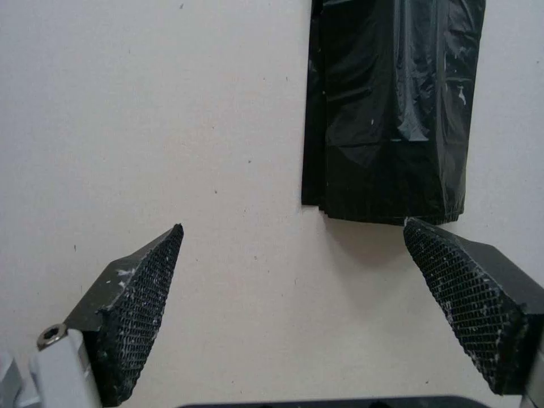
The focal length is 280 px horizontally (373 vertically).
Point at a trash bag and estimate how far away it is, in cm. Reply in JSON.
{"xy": [391, 63], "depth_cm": 40.8}
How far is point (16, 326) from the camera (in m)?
0.52
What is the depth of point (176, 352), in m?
0.55
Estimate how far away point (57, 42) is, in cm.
45.0
